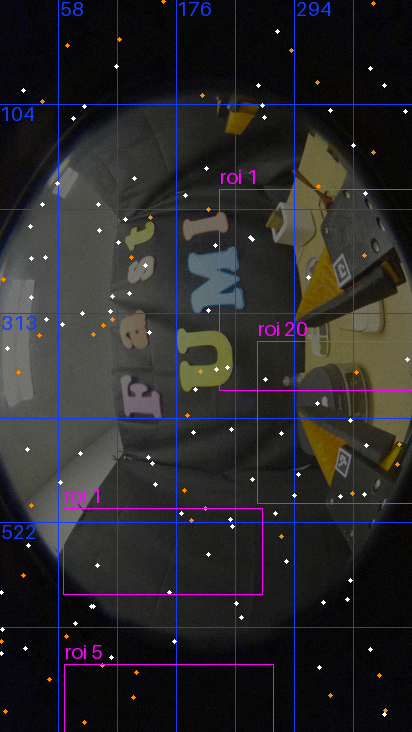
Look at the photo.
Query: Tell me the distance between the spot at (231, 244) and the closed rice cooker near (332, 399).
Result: The distance is about 39.4 in.
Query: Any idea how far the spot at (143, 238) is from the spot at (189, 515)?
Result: Around 71.7 in.
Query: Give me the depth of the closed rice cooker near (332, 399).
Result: I'd say 10.1 in.
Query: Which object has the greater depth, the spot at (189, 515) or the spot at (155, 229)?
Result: The spot at (155, 229) lies farther out.
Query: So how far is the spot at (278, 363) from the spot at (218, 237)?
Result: Close to 33.0 in.
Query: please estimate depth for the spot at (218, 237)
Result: Approximately 35.3 in.
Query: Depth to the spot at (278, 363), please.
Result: That's 36.2 in.
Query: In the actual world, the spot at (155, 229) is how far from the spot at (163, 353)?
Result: Looks like 35.8 in.
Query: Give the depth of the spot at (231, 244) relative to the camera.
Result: I'd say 35.0 in.
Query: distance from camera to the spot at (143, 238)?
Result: The camera is 40.1 in from the spot at (143, 238).
